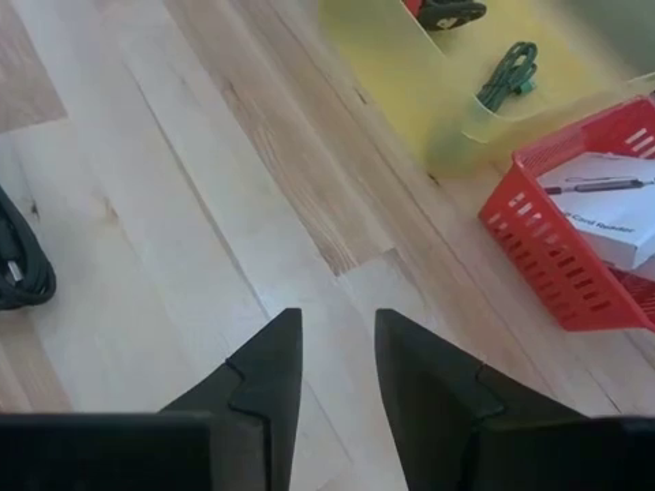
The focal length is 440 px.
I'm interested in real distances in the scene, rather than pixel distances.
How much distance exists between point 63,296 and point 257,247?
0.313 ft

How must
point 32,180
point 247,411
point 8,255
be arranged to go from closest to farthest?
point 247,411 → point 8,255 → point 32,180

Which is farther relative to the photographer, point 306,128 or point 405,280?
point 306,128

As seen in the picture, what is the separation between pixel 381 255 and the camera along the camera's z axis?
0.26m

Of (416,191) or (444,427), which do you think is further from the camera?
(416,191)

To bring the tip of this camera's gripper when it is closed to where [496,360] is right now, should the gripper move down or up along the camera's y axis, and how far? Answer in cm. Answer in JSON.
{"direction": "down", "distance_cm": 4.5}

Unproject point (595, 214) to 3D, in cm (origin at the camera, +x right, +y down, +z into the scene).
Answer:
(14.9, -1.7, 25.7)

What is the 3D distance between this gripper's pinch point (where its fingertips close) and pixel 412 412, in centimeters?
3.2

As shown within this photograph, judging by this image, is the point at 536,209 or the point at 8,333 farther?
the point at 536,209

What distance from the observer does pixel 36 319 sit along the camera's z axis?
7.29 inches

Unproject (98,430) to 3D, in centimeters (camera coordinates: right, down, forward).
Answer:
(-1.8, 1.5, 3.4)

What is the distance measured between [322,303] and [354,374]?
0.128 feet

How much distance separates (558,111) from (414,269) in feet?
0.41

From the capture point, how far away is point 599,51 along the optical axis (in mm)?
424

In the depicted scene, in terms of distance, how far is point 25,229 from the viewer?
18.0 cm

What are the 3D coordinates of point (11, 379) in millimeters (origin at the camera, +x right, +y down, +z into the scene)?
(-130, 55, 172)

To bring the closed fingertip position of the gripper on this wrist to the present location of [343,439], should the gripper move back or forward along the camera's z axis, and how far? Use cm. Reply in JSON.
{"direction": "forward", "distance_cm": 9.7}

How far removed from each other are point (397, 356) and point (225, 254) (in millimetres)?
155

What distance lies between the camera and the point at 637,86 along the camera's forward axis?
0.32m

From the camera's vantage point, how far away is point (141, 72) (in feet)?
0.86

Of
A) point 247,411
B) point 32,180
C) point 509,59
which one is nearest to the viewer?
point 247,411

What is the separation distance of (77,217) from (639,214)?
29.6 cm

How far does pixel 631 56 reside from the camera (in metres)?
0.40

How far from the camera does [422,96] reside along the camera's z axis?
27.4 cm

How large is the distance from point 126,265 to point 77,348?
0.04 metres

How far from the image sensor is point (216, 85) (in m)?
0.28

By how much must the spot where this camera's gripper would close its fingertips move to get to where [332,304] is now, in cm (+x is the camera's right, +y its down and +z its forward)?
(-0.1, 1.2, 12.6)
